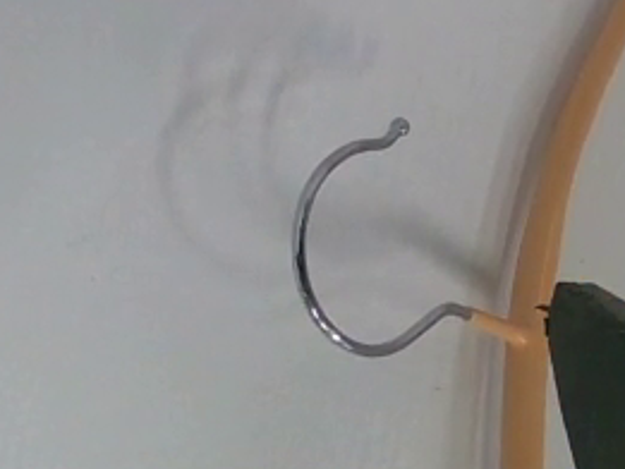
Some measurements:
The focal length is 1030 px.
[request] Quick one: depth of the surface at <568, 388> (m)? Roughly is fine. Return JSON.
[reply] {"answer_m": 0.15}
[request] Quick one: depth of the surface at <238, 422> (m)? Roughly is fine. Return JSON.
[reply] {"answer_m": 0.24}
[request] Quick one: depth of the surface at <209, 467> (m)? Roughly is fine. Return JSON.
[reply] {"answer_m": 0.23}
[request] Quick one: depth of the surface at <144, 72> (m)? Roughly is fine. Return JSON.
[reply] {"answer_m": 0.23}
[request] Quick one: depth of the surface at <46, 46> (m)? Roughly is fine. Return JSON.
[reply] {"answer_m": 0.22}
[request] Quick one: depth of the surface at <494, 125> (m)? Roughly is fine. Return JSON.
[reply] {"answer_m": 0.28}
